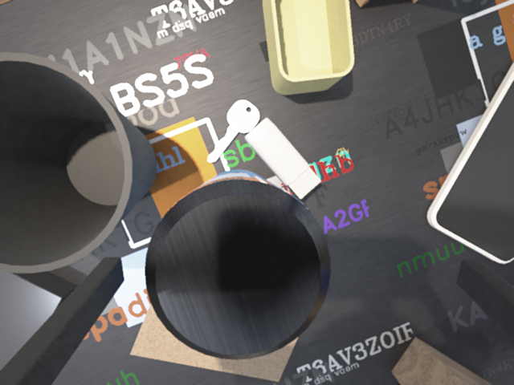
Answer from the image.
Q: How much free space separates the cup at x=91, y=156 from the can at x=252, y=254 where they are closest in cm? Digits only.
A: 2.0
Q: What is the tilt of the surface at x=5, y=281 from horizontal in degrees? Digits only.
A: 0
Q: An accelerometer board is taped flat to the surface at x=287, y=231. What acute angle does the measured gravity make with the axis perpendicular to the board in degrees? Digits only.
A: 0
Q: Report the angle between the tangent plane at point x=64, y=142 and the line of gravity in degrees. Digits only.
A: 8
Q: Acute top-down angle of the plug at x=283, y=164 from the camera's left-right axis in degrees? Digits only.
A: 48
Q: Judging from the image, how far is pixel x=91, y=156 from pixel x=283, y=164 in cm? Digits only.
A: 12.5
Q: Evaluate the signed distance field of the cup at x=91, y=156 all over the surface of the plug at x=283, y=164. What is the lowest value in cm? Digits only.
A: 5.8
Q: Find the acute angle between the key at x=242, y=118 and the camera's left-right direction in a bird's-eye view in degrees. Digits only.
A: 52
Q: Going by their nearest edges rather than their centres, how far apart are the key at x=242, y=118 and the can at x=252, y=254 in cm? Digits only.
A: 0.9
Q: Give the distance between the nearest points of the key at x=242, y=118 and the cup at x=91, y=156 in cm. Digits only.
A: 3.4
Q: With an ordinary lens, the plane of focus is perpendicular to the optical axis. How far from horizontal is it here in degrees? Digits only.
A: 7
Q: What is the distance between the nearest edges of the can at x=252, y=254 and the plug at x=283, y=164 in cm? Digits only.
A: 0.8
